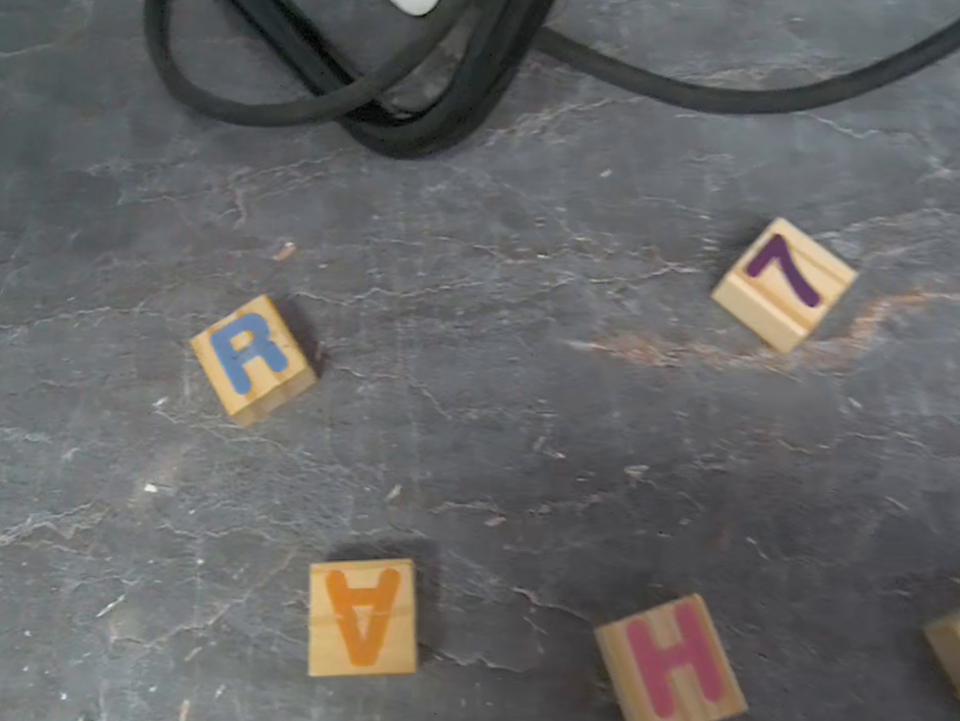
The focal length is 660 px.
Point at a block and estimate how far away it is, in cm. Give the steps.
Pixel: (675, 686)
Edge pixels: (614, 691), (723, 650)
Span in the image = sqrt((723 - 614)**2 + (691 - 650)**2) = 116 px
Physical span ~ 3.2 cm
Depth = focal length * physical span / span in the image = 660 * 3.2 / 116 = 18.2 cm
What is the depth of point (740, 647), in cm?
19.5
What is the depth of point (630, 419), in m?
0.218
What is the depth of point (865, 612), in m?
0.196
